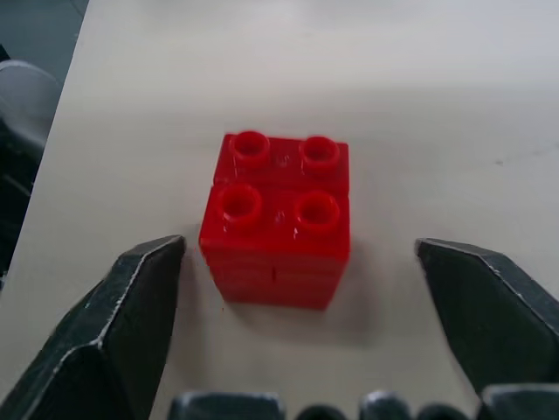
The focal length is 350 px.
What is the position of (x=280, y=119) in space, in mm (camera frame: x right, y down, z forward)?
(2, -35, 133)

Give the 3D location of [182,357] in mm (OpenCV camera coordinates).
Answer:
(-25, 39, 92)

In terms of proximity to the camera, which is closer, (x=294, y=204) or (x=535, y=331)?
(x=535, y=331)

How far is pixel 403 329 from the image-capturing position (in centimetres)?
9.5

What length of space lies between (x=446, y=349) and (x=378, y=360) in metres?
0.018

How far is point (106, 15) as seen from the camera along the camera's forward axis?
176mm

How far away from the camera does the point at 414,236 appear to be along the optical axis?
0.354ft

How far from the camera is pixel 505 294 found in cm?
6.5

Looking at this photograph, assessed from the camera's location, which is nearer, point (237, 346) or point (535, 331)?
point (535, 331)

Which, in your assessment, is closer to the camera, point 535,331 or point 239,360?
point 535,331

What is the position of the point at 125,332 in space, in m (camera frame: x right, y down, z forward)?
(-0.027, 0.022, 0.061)

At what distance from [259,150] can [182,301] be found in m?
0.048

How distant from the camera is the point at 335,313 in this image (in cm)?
9.8

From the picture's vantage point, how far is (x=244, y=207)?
8.1cm

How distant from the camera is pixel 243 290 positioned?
0.299 ft

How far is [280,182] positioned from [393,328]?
0.168 ft

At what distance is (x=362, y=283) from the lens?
102 mm

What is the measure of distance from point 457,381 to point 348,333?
29 mm

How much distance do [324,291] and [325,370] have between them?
22 millimetres

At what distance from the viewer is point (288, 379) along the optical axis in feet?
0.295
